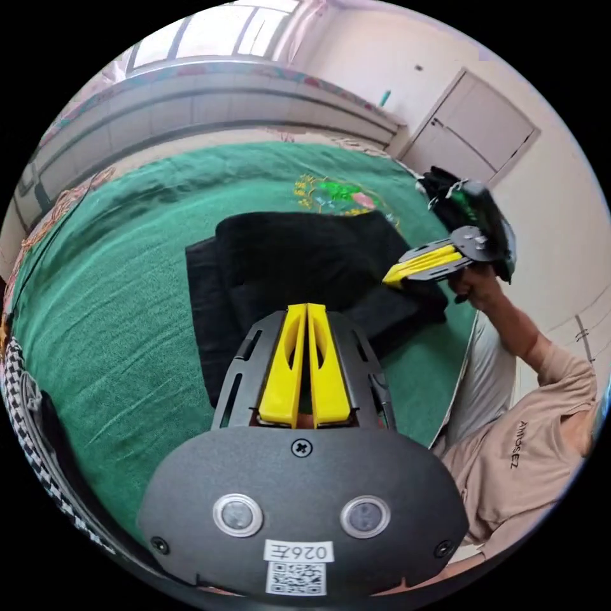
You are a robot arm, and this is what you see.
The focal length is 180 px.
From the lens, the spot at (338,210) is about 41.1 cm away.
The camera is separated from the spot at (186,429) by 15.7 cm.
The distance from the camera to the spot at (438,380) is 29.1 cm.
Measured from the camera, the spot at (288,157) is 44.6 cm away.
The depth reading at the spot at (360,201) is 46.7 cm.
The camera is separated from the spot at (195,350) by 19.8 cm.
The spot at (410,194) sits 67.2 cm from the camera.
